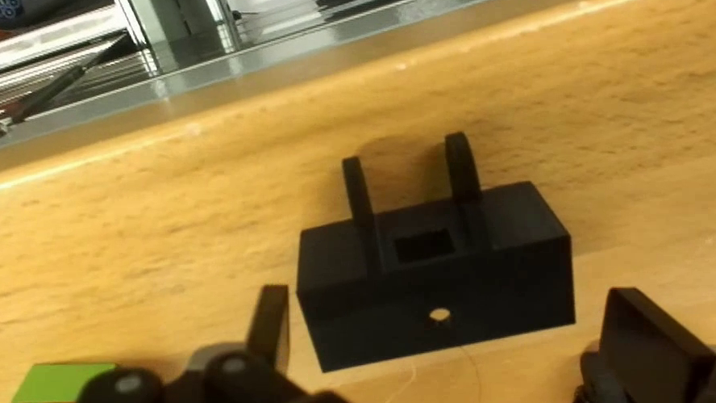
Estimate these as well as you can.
the black two-lugged bracket @ (435, 278) to point (461, 21) straight line = 8.2 cm.
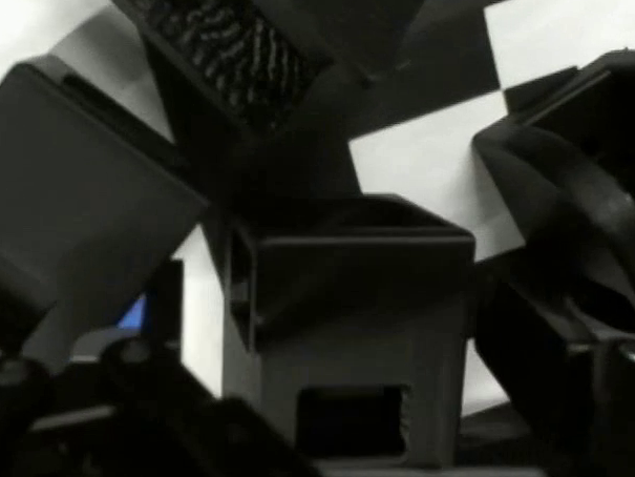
the square-holed black block @ (358, 316) to the tilted block @ (34, 201) straight line = 6.8 cm.
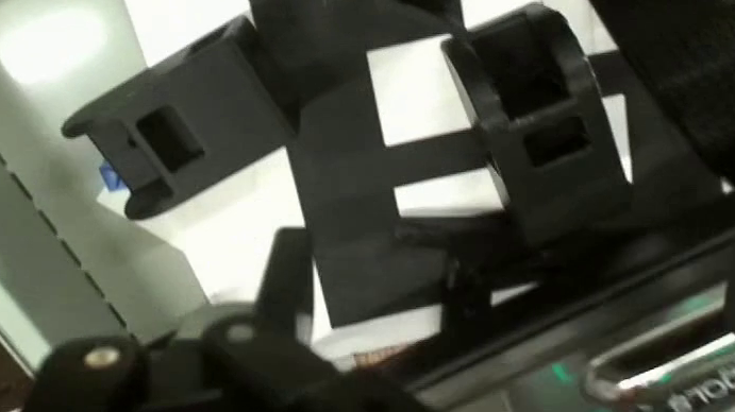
the forked black block @ (223, 109) to point (424, 78) straight line = 9.0 cm.
